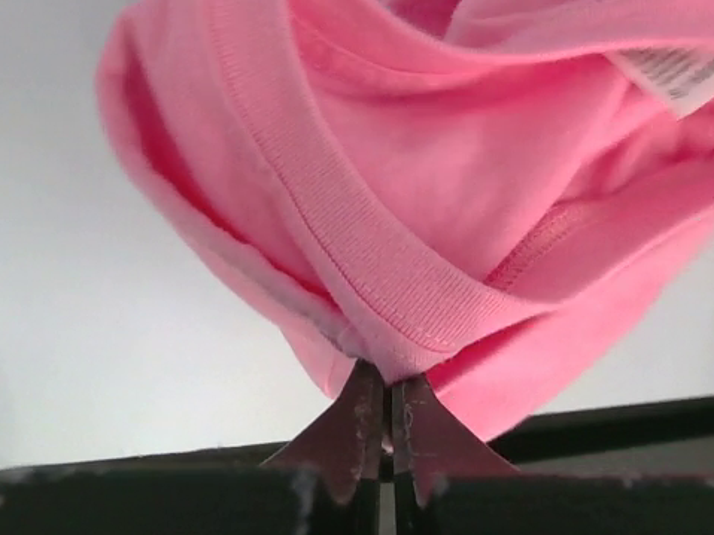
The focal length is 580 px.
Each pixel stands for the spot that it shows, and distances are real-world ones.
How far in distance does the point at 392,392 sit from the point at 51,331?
0.654 ft

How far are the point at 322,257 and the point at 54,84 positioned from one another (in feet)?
0.481

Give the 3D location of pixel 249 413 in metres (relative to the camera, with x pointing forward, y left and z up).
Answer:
(0.291, 0.055, -0.073)

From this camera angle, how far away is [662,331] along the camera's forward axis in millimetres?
319

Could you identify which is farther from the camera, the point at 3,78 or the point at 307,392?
the point at 307,392

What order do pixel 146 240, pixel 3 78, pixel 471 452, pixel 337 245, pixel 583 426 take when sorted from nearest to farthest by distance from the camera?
pixel 471 452
pixel 337 245
pixel 3 78
pixel 146 240
pixel 583 426

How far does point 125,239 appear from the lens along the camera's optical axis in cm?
24.3

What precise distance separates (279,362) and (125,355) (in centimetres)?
6.9

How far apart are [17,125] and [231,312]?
4.28 inches

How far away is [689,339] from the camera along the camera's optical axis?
325mm

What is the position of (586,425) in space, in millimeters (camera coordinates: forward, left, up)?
(340, -139, -96)

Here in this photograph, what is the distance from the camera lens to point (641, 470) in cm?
35.8

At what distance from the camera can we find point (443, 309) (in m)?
0.130

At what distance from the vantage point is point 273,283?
5.78 inches

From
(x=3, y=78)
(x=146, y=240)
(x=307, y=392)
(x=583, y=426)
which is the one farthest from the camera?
(x=583, y=426)

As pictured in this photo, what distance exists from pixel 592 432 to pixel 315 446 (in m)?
0.308

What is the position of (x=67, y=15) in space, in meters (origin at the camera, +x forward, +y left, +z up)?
(0.207, 0.100, 0.087)

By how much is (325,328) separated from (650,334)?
0.827 ft

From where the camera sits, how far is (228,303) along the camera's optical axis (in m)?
0.263

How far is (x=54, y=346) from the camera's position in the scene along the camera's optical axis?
0.257 m

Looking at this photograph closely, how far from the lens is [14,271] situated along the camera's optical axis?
9.48 inches

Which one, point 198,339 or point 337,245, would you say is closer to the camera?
point 337,245

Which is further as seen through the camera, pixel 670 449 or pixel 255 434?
pixel 670 449
